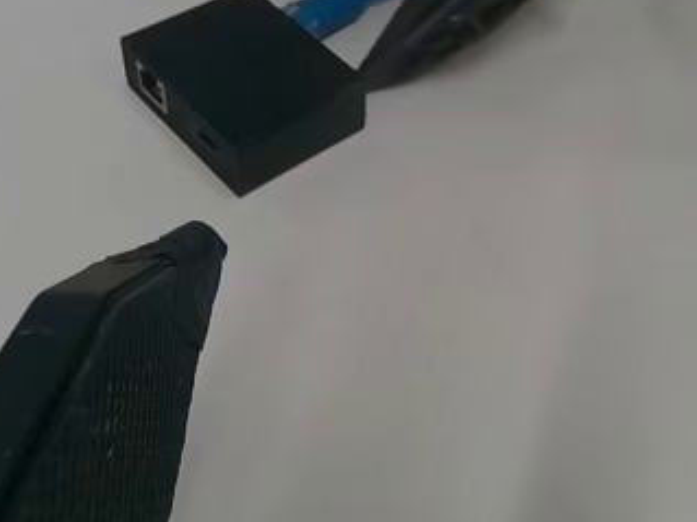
farther object (point [459, 313] | point [663, 92]) ... Point [663, 92].
point [636, 368] camera distance ... 0.196m.
point [639, 204] camera distance ... 0.224m.
3D distance between point [459, 313] and point [409, 261] ... 0.019m.
point [652, 492] depth value ... 0.178m.
front-most of point [79, 53], point [409, 261] ... Point [409, 261].
